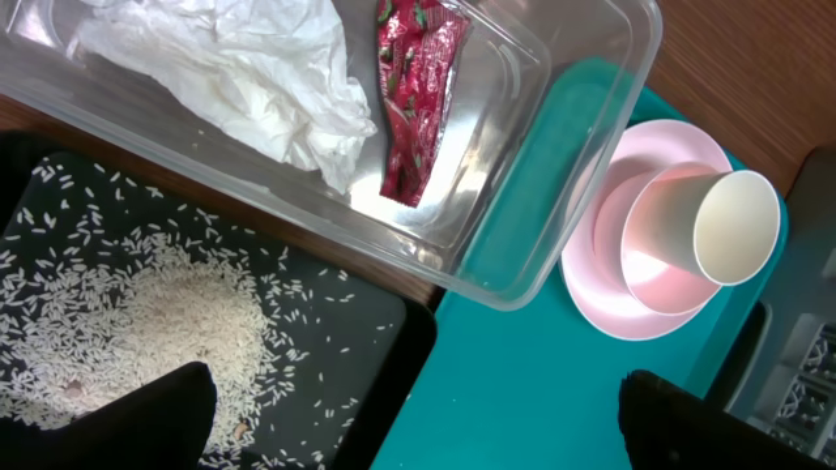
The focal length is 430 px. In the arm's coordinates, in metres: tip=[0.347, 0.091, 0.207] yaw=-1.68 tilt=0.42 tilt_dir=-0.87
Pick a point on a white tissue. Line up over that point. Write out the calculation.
White tissue: at (244, 56)
Going straight down, the gripper lands at: (329, 239)
Gap right in the picture ≈ -0.047 m
Gap up in the picture ≈ 0.109 m
Picture right, in the arm's axes = (cos(yaw), sin(yaw)) = (cos(-1.68), sin(-1.68)) = (-0.109, -0.994)
Picture up, in the arm's axes = (-sin(yaw), cos(yaw)) = (0.994, -0.109)
Move = gap right · picture right + gap up · picture up = -0.047 · (-0.109, -0.994) + 0.109 · (0.994, -0.109) = (0.113, 0.035) m
Target = tip + move = (0.347, 0.091) + (0.113, 0.035) = (0.460, 0.126) m
Distance to move = √(0.113² + 0.035²) = 0.118 m
Lined up already (within 0.02 m)? 0.118 ≥ 0.02, so no
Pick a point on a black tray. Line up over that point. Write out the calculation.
Black tray: at (370, 374)
Going straight down, the gripper lands at: (329, 239)
Gap right in the picture ≈ 0.029 m
Gap up in the picture ≈ -0.106 m
Picture right, in the arm's axes = (cos(yaw), sin(yaw)) = (cos(-1.68), sin(-1.68)) = (-0.109, -0.994)
Picture up, in the arm's axes = (-sin(yaw), cos(yaw)) = (0.994, -0.109)
Move = gap right · picture right + gap up · picture up = 0.029 · (-0.109, -0.994) + (-0.106) · (0.994, -0.109) = (-0.109, -0.017) m
Target = tip + move = (0.347, 0.091) + (-0.109, -0.017) = (0.238, 0.074) m
Distance to move = √((-0.109)² + (-0.017)²) = 0.110 m
Lined up already (within 0.02 m)? 0.110 ≥ 0.02, so no
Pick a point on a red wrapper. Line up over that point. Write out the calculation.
Red wrapper: at (422, 30)
Going straight down, the gripper lands at: (329, 239)
Gap right in the picture ≈ 0.054 m
Gap up in the picture ≈ 0.132 m
Picture right, in the arm's axes = (cos(yaw), sin(yaw)) = (cos(-1.68), sin(-1.68)) = (-0.109, -0.994)
Picture up, in the arm's axes = (-sin(yaw), cos(yaw)) = (0.994, -0.109)
Move = gap right · picture right + gap up · picture up = 0.054 · (-0.109, -0.994) + 0.132 · (0.994, -0.109) = (0.125, -0.068) m
Target = tip + move = (0.347, 0.091) + (0.125, -0.068) = (0.472, 0.023) m
Distance to move = √(0.125² + (-0.068)²) = 0.142 m
Lined up already (within 0.02 m)? 0.142 ≥ 0.02, so no
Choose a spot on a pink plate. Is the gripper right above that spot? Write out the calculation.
Pink plate: at (662, 142)
Going straight down, the gripper lands at: (329, 239)
Gap right in the picture ≈ 0.271 m
Gap up in the picture ≈ 0.073 m
Picture right, in the arm's axes = (cos(yaw), sin(yaw)) = (cos(-1.68), sin(-1.68)) = (-0.109, -0.994)
Picture up, in the arm's axes = (-sin(yaw), cos(yaw)) = (0.994, -0.109)
Move = gap right · picture right + gap up · picture up = 0.271 · (-0.109, -0.994) + 0.073 · (0.994, -0.109) = (0.043, -0.277) m
Target = tip + move = (0.347, 0.091) + (0.043, -0.277) = (0.390, -0.186) m
Distance to move = √(0.043² + (-0.277)²) = 0.280 m
Lined up (within 0.02 m)? 0.280 ≥ 0.02, so no
